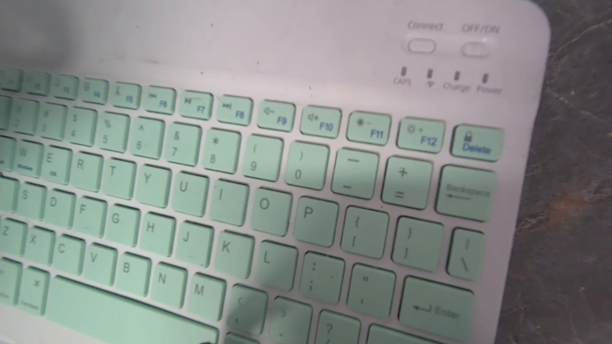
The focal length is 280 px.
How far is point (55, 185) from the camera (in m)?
0.123
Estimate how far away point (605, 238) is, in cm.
10.1
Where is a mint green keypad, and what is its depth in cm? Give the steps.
Location: (307, 163)
Edge pixels: (287, 162), (327, 168)
Size in the image = √((327 - 287)² + (168 - 162)²) = 40 px
Actual size ≈ 1.5 cm
Depth = focal length · actual size / size in the image = 280 · 1.5 / 40 = 10.5 cm
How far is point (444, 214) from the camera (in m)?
0.089
